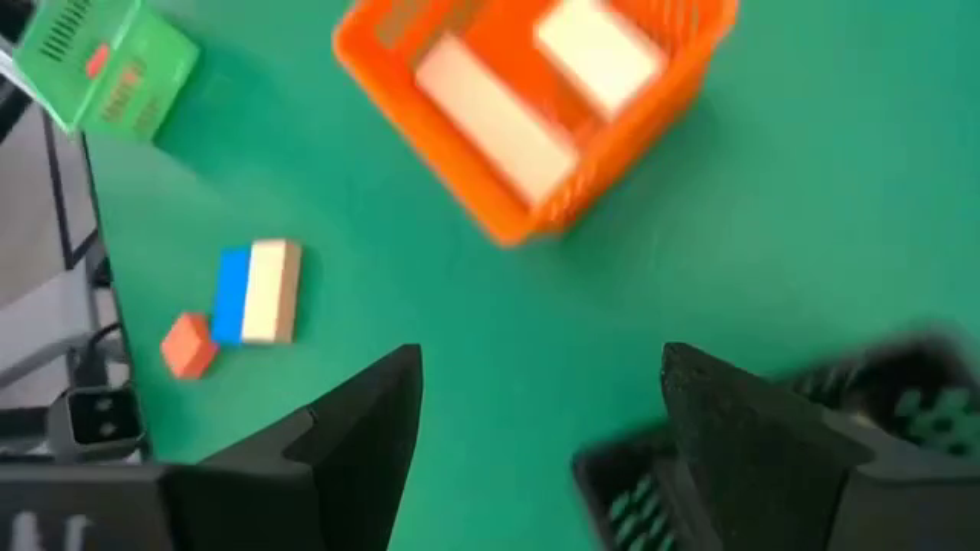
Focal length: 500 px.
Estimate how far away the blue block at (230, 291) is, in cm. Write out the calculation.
Physical span ≈ 6.1 cm
Endpoints: (225, 344), (235, 248)
Apparent span = √((235 - 225)² + (344 - 248)²) = 97 px
Distance from the camera = focal length × physical span / apparent span = 500 × 6.1 / 97 = 31.4 cm
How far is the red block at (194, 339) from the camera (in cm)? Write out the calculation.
Physical span ≈ 3.8 cm
Endpoints: (173, 373), (206, 321)
Apparent span = √((206 - 173)² + (373 - 321)²) = 62 px
Distance from the camera = focal length × physical span / apparent span = 500 × 3.8 / 62 = 30.6 cm
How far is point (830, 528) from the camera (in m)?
0.059
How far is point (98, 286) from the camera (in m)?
0.426
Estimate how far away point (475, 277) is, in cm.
25.1
